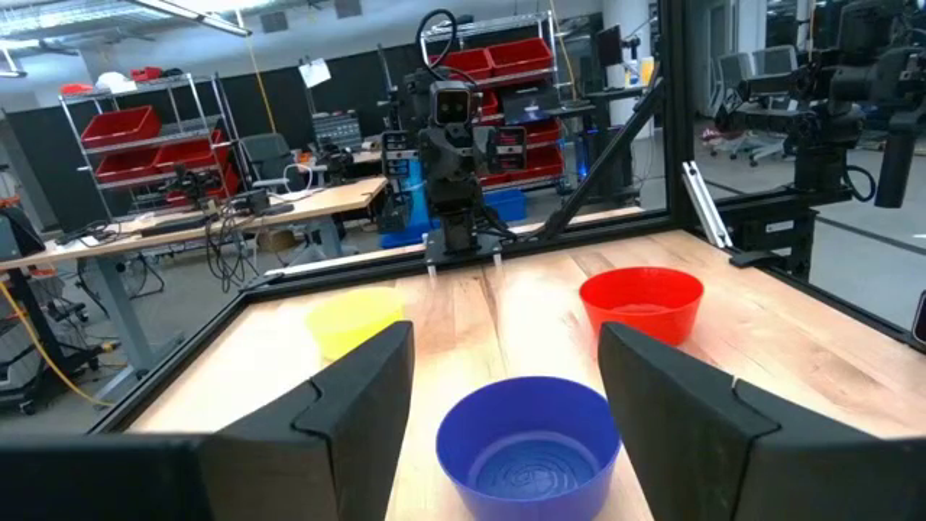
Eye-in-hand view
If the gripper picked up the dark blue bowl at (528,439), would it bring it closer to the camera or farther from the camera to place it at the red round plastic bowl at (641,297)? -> farther
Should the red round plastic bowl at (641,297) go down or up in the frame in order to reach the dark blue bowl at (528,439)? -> down
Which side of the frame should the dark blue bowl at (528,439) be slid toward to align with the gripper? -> left
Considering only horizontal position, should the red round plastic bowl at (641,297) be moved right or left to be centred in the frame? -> left
